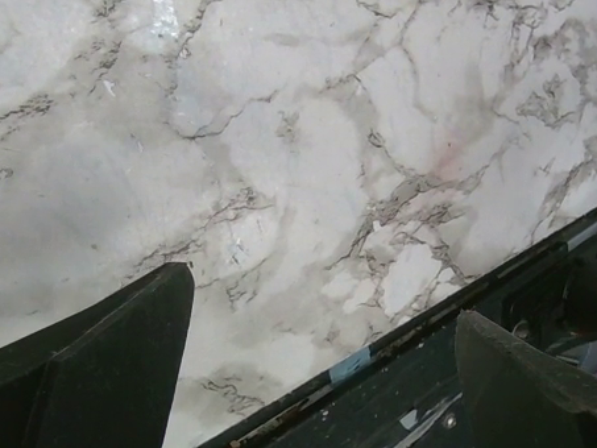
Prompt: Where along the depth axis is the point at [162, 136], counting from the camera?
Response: The camera sees the point at [162, 136] at a depth of 23.0cm.

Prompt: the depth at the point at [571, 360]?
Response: The camera's distance to the point at [571, 360] comes out to 49.1cm.

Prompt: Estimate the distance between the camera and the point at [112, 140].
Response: The depth at the point at [112, 140] is 21.8cm.

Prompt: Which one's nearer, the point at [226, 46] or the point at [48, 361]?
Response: Comparing the point at [226, 46] and the point at [48, 361], the smaller distance from the camera belongs to the point at [48, 361].

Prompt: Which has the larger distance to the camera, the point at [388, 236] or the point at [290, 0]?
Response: For the point at [388, 236] versus the point at [290, 0], the deeper object is the point at [388, 236].

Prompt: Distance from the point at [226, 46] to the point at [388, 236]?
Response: Taking depth into account, the point at [388, 236] and the point at [226, 46] are 14.6cm apart.

